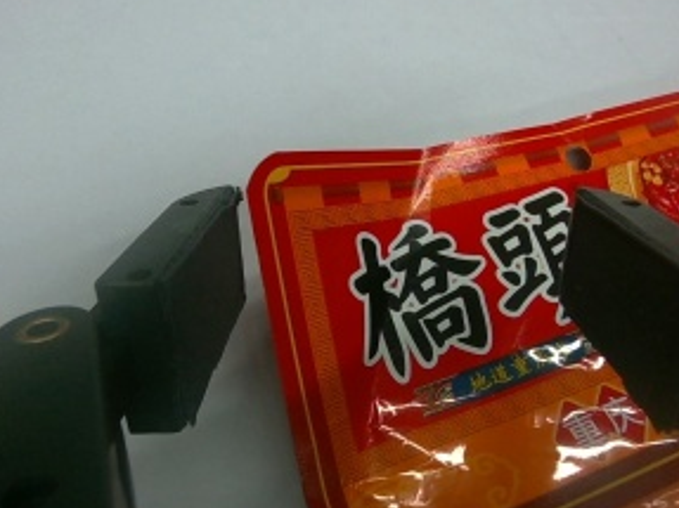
Operator: Roughly how much farther back than the spot at pixel 147,450 is the spot at pixel 419,3 (cm)? Leave out the unit.
Robot: 5.5
Operator: The pouch at 512,310: less than 20 cm from camera? (Y/N)
Robot: Y
Operator: Who's closer to the camera, the spot at pixel 498,176 or the spot at pixel 214,447?
Robot: spot at pixel 214,447
Operator: Range to the spot at pixel 505,447 (cm)? Leave out the unit.
Robot: 10.0
Operator: Depth order question: does the spot at pixel 647,426 come after the spot at pixel 308,27 going away from the camera? (Y/N)
Robot: N
Operator: Kindly provide the distance between the spot at pixel 419,3 and the pouch at 512,310. Answer in cm. Leave out the unit.
Robot: 10.4
